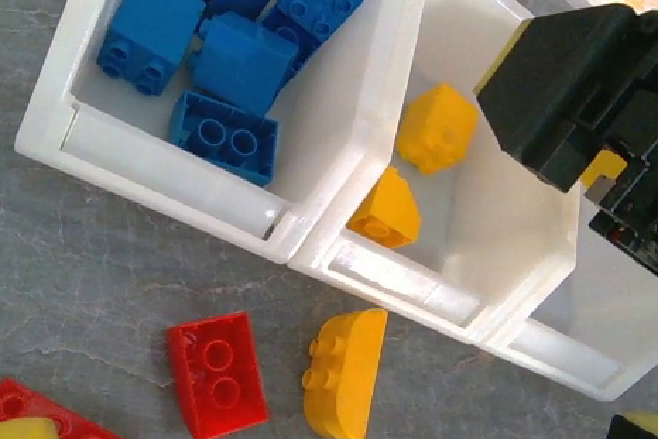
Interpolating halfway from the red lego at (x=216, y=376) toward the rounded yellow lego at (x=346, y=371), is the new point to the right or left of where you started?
right

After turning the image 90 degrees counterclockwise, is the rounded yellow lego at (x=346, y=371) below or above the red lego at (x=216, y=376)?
above

